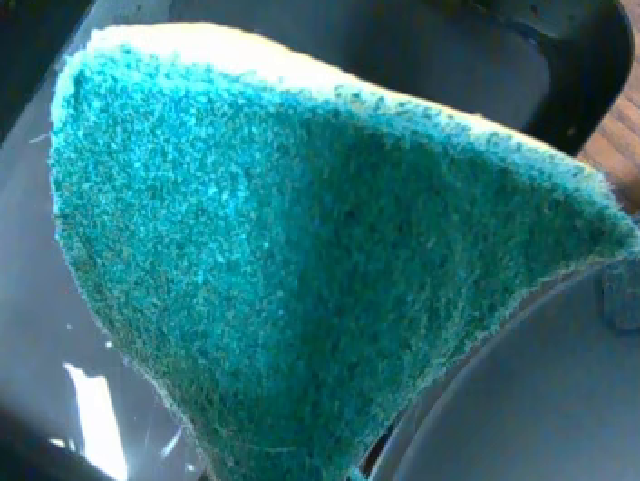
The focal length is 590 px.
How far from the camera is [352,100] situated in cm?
6.2

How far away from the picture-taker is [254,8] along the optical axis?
235 mm

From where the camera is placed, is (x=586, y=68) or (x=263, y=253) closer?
(x=263, y=253)

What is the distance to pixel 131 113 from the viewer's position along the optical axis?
0.198 feet

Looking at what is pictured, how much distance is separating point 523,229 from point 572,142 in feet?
0.541

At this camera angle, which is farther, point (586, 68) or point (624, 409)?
point (624, 409)

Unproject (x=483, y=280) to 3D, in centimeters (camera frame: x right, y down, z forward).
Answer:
(1.8, 0.5, 6.7)

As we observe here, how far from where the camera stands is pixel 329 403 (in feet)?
0.217

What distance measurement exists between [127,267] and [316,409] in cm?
2.6

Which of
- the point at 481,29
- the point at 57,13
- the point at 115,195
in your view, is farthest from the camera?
the point at 481,29

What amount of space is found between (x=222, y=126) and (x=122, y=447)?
215mm

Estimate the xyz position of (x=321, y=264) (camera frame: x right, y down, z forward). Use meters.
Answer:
(0.000, 0.003, 0.063)

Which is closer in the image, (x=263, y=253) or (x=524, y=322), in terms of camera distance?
(x=263, y=253)

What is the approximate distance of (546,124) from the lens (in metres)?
0.242

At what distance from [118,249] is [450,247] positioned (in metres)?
0.036

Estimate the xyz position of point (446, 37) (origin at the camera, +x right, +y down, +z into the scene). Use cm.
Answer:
(4.9, -8.0, 24.2)

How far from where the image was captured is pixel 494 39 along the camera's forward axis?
244 mm

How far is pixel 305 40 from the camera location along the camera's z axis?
0.777ft

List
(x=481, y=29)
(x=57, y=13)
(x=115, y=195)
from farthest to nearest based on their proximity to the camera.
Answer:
(x=481, y=29), (x=57, y=13), (x=115, y=195)

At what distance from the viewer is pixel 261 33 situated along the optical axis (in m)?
0.235

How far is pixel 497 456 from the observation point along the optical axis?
24.8cm

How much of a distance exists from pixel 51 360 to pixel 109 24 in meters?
0.137

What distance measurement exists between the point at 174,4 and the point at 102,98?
19.1 cm
